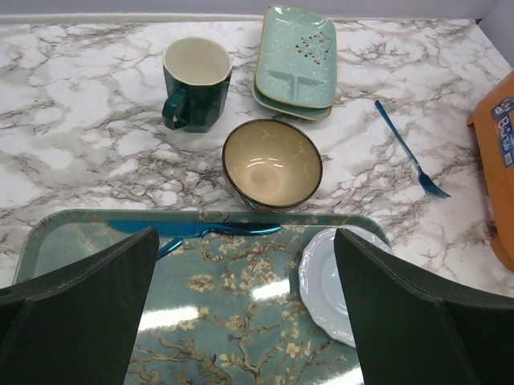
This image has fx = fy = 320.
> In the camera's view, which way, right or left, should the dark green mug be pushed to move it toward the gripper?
Right.
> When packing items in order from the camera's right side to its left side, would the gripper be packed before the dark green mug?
Yes.
